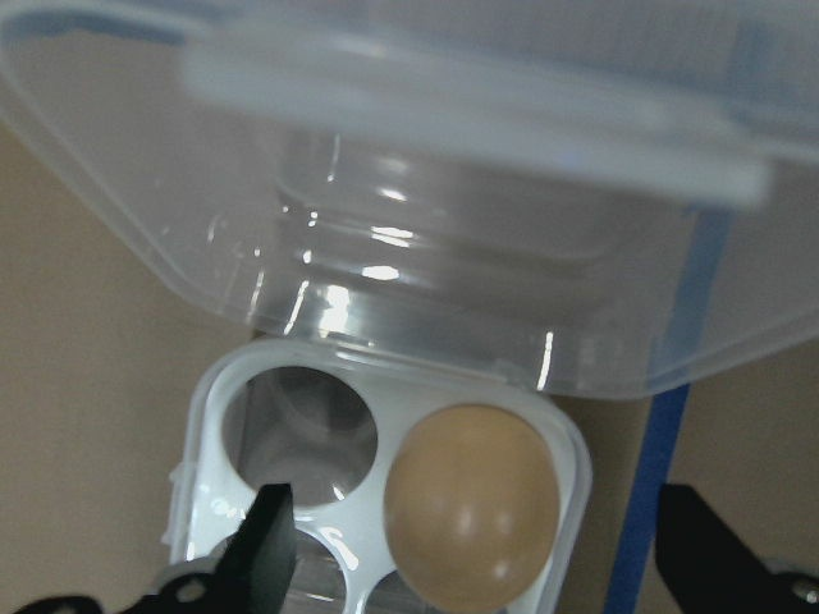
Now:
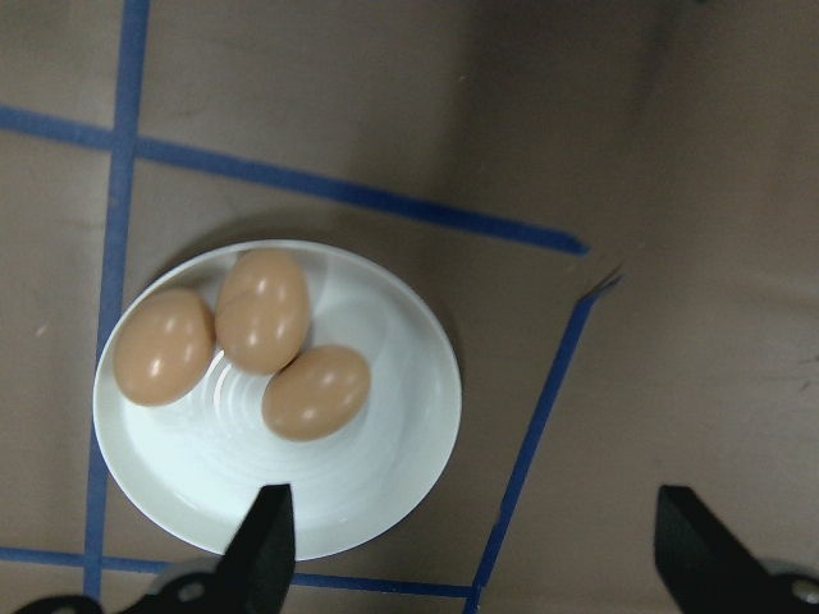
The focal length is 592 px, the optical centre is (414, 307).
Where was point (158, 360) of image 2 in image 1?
out of view
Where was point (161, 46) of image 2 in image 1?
out of view
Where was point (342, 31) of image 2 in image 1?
out of view
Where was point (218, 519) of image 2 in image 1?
out of view
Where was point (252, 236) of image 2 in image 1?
out of view
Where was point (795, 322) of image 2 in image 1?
out of view
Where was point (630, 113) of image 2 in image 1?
out of view
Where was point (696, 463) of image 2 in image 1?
out of view
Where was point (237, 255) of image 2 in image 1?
out of view
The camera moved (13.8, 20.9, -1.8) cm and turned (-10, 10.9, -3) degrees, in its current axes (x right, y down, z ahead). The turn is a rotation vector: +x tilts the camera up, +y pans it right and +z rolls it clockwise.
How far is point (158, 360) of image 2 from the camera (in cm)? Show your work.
In image 1: out of view, so can't triangulate
Depth ~ 26.7 cm
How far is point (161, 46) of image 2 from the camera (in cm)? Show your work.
In image 1: out of view, so can't triangulate
Depth ~ 25.1 cm
